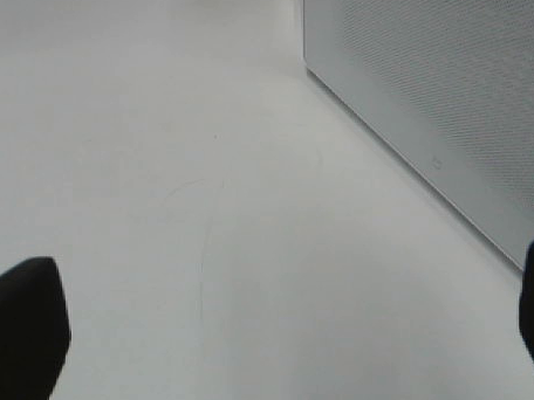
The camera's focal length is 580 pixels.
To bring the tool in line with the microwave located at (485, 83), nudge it right.
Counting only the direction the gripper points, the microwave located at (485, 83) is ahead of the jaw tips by ten inches.
